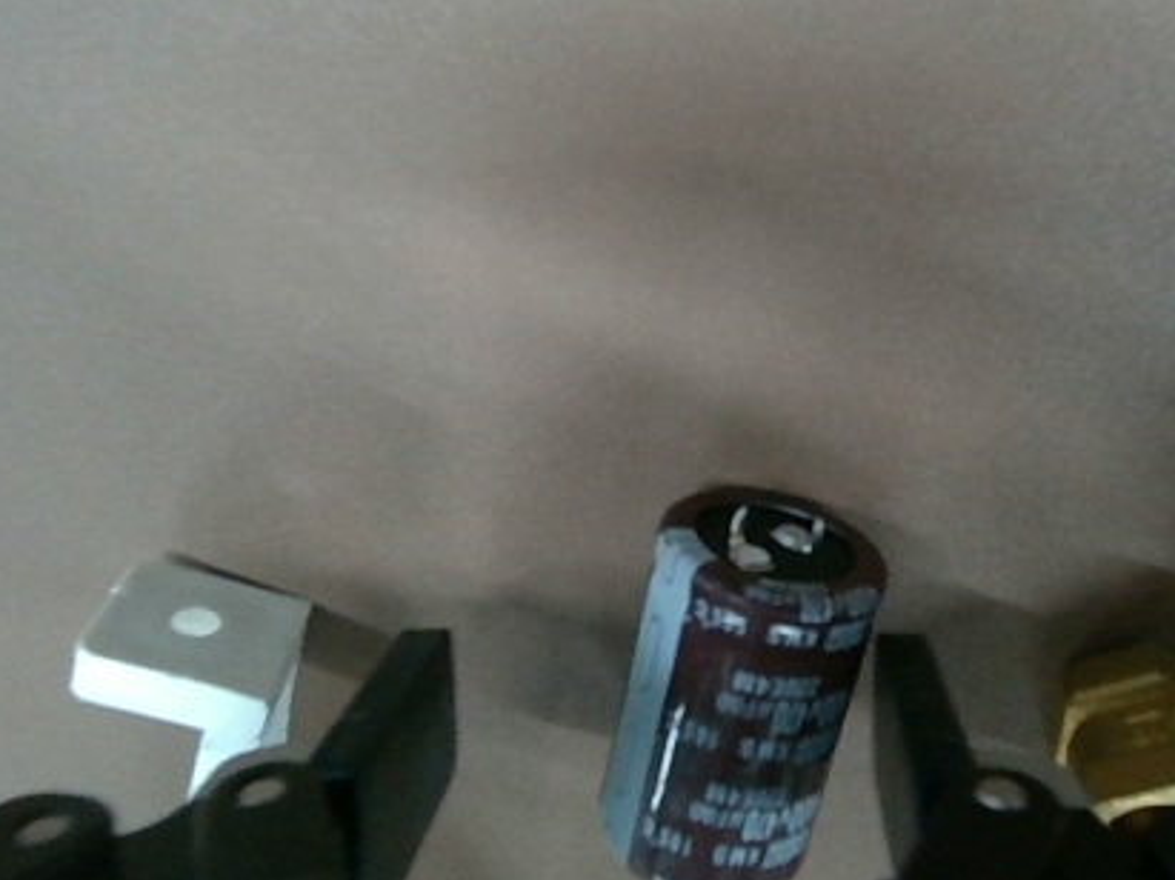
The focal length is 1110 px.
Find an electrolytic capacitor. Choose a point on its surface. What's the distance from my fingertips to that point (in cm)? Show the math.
Where the fingertips would meet: pixel (659, 722), depth: about 16.4 cm
Electrolytic capacitor: pixel (761, 604), depth: about 13.2 cm
Ahead = object depth - fingertip depth = 13.2 - 16.4 = -3.2 cm
Right of the fingertips: about 1.4 cm
Down from the fingertips: about -2.6 cm
Distance = sqrt(ahead^2 + right^2 + down^2) = sqrt((-3.2)^2 + 1.4^2 + (-2.6)^2) = 4.4 cm
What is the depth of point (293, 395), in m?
0.156
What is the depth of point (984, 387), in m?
0.153
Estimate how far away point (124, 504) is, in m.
0.161
